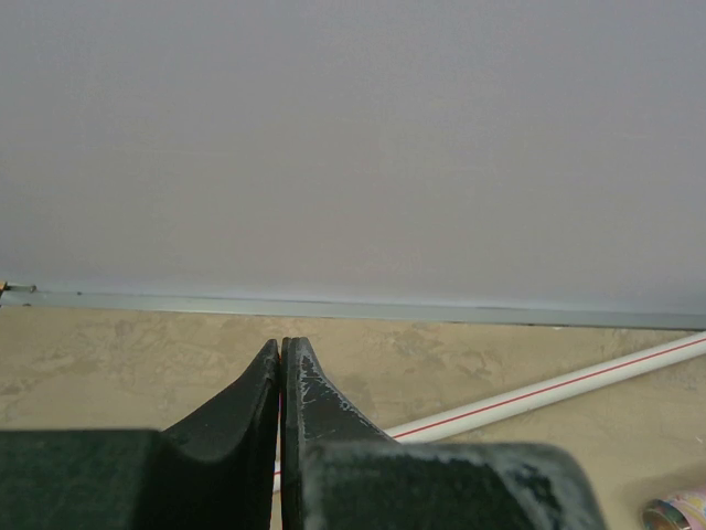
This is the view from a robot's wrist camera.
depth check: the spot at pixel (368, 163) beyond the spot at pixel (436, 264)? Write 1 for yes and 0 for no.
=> 0
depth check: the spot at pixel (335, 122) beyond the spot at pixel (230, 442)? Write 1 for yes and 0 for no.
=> 1
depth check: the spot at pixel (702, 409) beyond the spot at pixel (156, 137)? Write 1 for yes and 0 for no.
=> 1
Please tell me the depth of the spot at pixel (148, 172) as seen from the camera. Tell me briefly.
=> Estimated at 0.430 metres.
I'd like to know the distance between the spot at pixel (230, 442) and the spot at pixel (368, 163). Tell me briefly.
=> It comes to 0.388 metres.
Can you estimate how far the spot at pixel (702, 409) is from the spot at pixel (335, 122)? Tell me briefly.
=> 0.543 metres
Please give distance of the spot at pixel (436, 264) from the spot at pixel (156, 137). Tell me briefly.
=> It comes to 0.330 metres.
